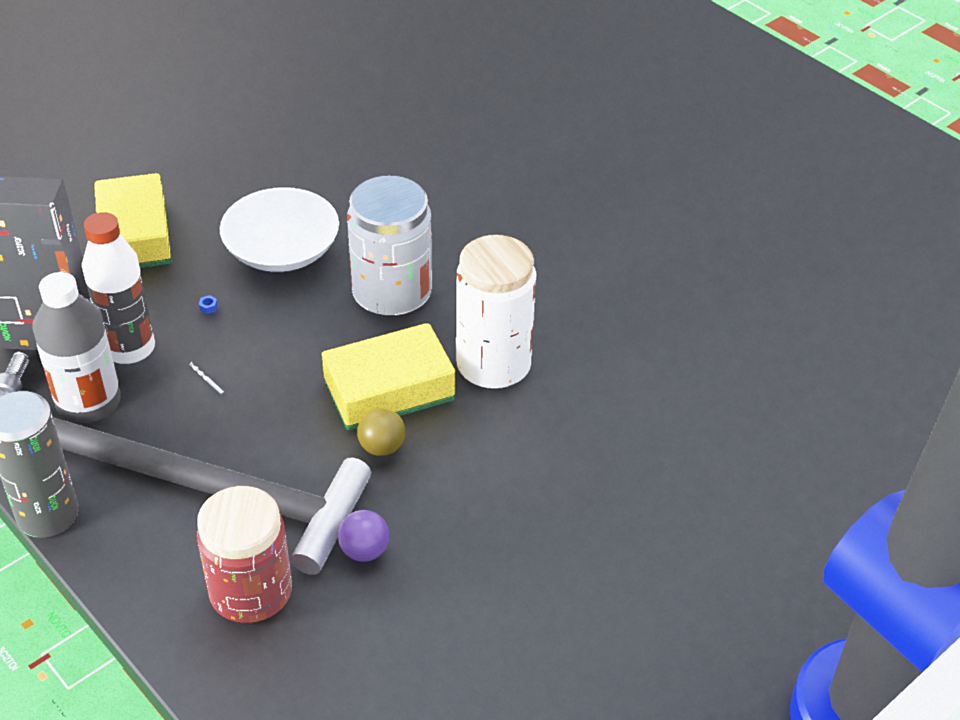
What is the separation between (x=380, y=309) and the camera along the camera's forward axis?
4.662 ft

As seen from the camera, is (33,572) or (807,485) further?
(33,572)

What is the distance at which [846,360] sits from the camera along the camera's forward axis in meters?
1.40

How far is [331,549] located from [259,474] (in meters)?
0.11

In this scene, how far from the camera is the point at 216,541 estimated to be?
1.11 meters

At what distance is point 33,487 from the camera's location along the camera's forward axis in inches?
46.70

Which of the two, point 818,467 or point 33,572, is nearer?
point 818,467

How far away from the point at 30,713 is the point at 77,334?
75.8 cm

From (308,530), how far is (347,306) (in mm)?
297

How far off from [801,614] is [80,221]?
839 mm

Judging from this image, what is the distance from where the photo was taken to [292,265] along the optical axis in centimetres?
144.0

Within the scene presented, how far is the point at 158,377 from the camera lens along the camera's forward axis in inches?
53.95

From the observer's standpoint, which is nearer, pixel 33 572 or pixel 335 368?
pixel 335 368

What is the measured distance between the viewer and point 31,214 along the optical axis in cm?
126.7

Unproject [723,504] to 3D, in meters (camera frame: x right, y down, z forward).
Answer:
(0.214, 0.127, 1.274)

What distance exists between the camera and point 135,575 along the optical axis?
121.3 centimetres

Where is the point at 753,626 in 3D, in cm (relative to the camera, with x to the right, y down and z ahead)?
(22.4, 21.8, 118.6)

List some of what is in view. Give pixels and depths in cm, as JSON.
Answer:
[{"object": "bolt", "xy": [13, 374], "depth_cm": 134.5}, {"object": "jar", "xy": [495, 311], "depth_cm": 128.7}]
